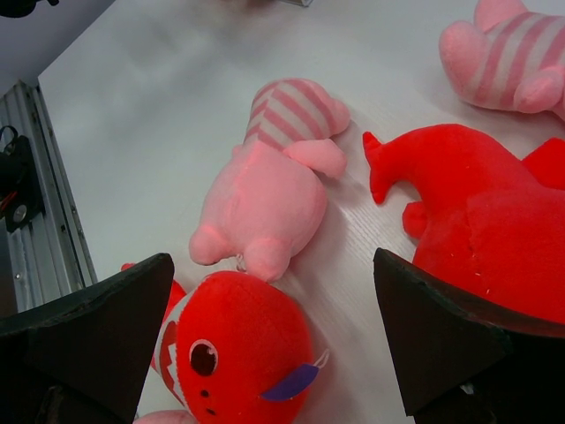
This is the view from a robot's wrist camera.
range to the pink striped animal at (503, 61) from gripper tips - 9 in.
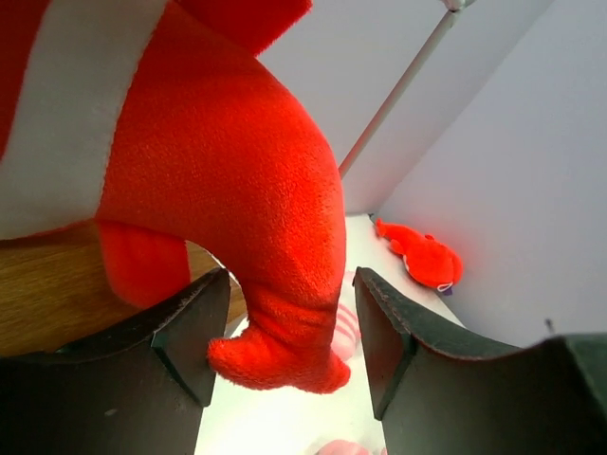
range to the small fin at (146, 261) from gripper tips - 2 in.
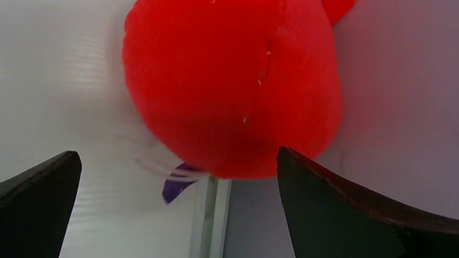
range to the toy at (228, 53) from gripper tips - 2 in.
